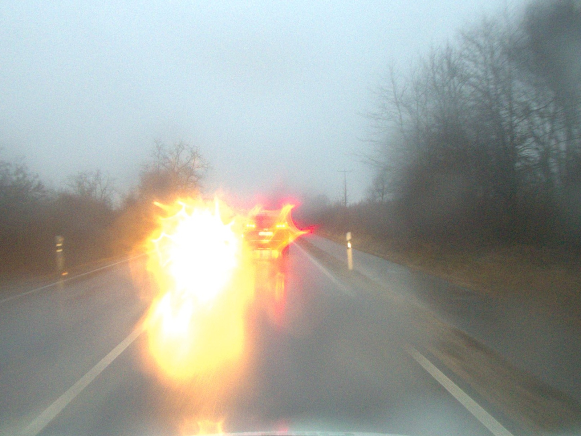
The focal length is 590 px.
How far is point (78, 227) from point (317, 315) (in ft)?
71.7

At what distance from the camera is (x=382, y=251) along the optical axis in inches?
1063

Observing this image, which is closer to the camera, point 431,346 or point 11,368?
point 11,368

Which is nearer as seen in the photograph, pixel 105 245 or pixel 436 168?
pixel 436 168

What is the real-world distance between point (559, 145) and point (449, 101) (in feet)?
19.4

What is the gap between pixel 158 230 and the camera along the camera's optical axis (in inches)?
1917

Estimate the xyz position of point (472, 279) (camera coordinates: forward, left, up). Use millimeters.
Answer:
(16292, -5031, -1620)

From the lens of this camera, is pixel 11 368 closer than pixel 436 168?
Yes

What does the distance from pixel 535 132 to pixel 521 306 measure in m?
13.9

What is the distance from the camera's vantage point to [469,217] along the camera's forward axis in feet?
99.5

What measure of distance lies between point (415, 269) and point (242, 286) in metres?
5.96

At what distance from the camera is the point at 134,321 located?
7952 millimetres

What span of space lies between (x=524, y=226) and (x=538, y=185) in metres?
2.22

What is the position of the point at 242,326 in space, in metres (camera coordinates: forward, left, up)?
(7.98, 0.66, -1.41)

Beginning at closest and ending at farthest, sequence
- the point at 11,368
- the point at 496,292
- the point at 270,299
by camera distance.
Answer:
1. the point at 11,368
2. the point at 496,292
3. the point at 270,299

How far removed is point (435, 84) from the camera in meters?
31.9

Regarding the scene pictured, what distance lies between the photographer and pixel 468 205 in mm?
30395

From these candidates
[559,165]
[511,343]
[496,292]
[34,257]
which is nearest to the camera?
[511,343]

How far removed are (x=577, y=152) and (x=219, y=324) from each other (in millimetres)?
19098

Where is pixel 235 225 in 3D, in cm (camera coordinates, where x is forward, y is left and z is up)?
(2076, 197, -24)

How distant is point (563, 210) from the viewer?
23365 mm

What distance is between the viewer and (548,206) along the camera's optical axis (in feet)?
90.1

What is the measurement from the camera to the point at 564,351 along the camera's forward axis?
778 centimetres
